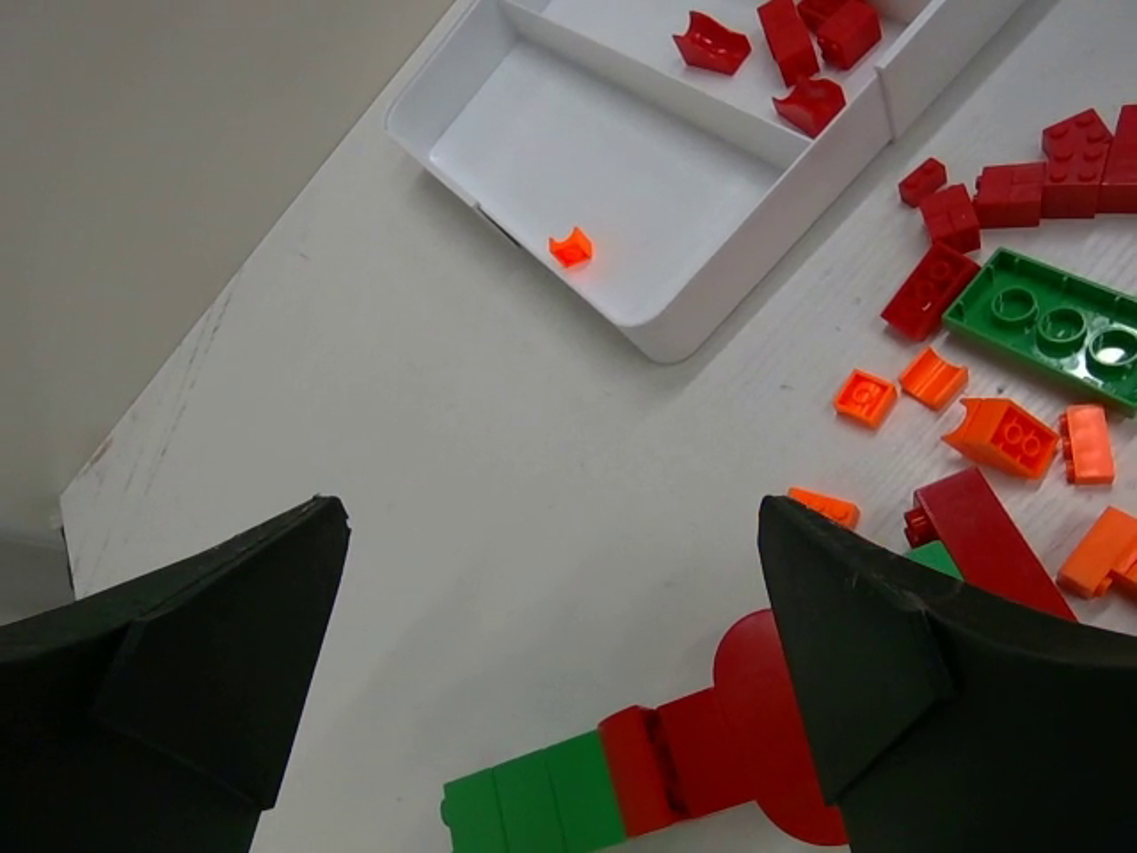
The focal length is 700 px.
In reality, the red lego at (946, 271) is 0.017 meters wide.
The estimated width of the small orange lego at (866, 398) is 0.019 meters.
Between the red lego at (946, 271) and the green brick at (590, 818), the one more in the foreground is the green brick.
The camera depth at the small orange lego at (866, 398) is 0.251 meters.
The Euclidean distance from the green brick at (590, 818) to the small orange lego at (866, 398) measures 0.168 meters.
